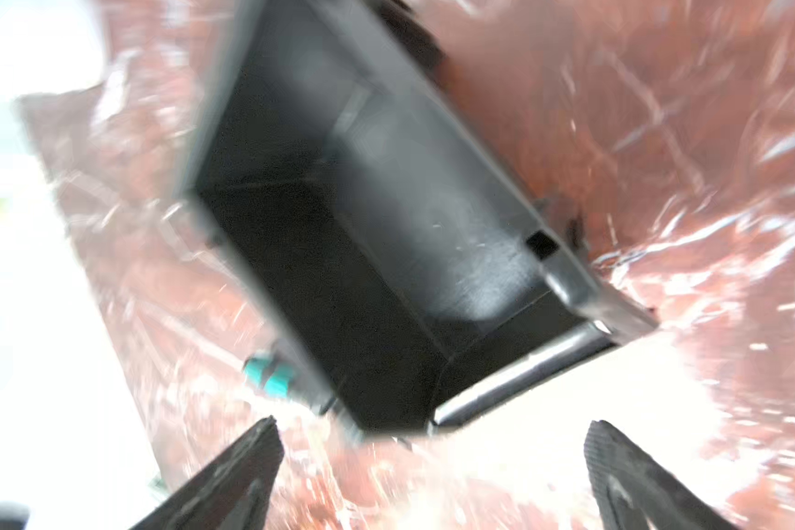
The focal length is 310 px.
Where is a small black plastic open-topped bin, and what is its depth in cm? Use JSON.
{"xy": [432, 294], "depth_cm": 19.3}
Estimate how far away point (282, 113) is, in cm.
14.7
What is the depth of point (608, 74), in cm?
13.1
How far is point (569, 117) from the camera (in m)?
0.14
